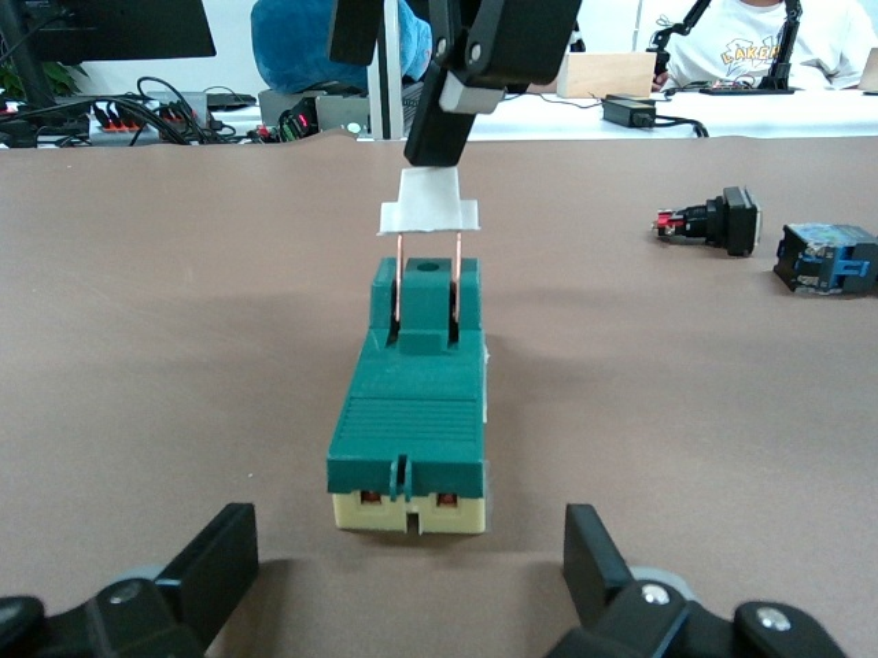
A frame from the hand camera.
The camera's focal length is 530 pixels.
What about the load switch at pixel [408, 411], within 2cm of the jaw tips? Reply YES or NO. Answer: NO
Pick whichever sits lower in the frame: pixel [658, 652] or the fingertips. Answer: pixel [658, 652]
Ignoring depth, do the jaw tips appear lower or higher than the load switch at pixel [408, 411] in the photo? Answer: lower
